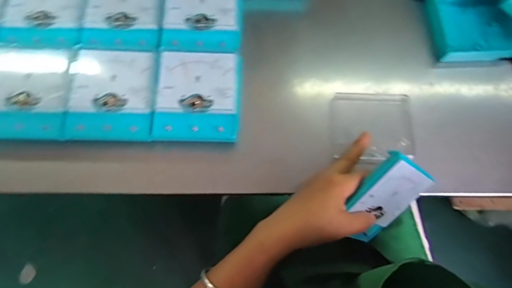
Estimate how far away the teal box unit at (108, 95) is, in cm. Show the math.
Edges: (69, 95), (153, 95)
True size ≈ 10.2 cm
Apparent size = 153 − 69 = 84 px
Focal length ≈ 320 px
Distance = focal length × true size ÷ apparent size = 320 × 10.2 ÷ 84 = 38.9 cm
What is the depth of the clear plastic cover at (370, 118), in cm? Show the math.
Edges: (329, 128), (412, 128)
True size ≈ 10.9 cm
Apparent size = 412 − 329 = 83 px
Distance = focal length × true size ÷ apparent size = 320 × 10.9 ÷ 83 = 42.0 cm
